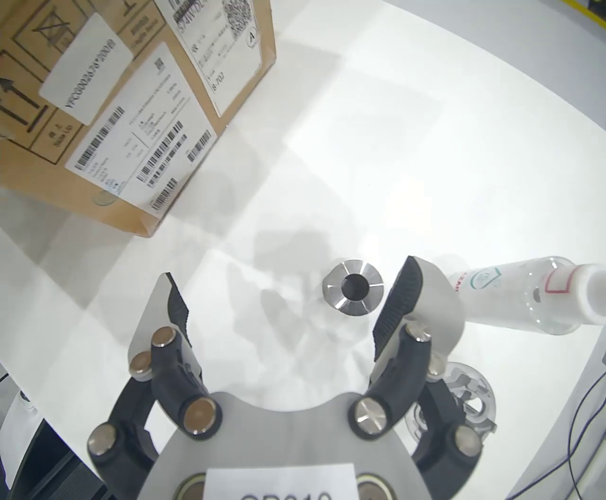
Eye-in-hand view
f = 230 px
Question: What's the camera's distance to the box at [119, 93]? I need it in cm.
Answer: 13.1 centimetres

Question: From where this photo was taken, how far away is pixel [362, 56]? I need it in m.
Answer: 0.229 metres

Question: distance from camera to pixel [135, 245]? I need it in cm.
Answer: 22.1 centimetres

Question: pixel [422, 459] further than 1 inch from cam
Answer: yes

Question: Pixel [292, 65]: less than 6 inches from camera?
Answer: no

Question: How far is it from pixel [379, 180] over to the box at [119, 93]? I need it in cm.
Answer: 20.4 centimetres

